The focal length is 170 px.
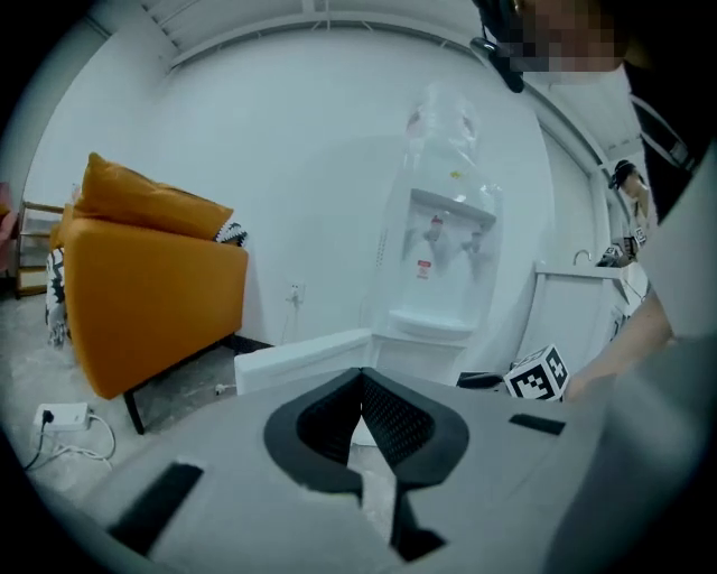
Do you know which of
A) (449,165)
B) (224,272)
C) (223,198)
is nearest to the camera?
(449,165)

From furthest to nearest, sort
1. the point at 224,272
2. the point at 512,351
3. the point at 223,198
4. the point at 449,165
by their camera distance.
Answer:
the point at 512,351 → the point at 223,198 → the point at 224,272 → the point at 449,165

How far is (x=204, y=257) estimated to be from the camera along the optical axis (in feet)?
1.521

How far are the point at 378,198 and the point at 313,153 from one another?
40.7 cm

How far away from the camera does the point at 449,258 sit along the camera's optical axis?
1.299 feet

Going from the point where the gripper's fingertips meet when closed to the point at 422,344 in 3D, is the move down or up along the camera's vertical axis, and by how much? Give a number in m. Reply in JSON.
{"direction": "down", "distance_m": 0.099}

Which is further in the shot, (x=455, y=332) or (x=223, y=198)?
(x=223, y=198)

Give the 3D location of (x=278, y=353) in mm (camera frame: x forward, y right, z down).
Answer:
(232, -123, 102)

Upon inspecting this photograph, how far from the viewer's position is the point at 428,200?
0.363m

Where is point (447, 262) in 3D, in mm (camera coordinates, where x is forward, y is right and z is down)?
(397, 222, -59)

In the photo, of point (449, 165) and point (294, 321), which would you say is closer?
point (449, 165)

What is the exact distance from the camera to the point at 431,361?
1.454ft

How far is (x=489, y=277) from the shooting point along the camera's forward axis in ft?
1.246

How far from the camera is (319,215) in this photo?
717mm

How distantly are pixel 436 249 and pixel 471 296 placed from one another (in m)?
0.159

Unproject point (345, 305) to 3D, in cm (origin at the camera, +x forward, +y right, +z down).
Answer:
(75.2, -6.2, 8.7)

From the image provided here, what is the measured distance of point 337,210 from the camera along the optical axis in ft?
2.347

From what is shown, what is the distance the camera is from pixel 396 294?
0.391 metres

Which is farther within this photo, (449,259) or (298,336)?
(298,336)

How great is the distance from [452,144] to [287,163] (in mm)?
728

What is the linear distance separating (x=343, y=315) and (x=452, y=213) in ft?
1.908

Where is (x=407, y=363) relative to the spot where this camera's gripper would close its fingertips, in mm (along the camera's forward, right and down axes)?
(336, 127, 167)

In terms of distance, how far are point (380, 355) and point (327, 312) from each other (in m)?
0.385

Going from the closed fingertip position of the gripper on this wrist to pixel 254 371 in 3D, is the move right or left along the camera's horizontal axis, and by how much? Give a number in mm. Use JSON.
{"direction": "left", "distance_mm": 140}

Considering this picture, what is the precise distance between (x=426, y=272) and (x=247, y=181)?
0.949 metres

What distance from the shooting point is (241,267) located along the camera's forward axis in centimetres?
69.5

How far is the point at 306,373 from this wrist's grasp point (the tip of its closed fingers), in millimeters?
212
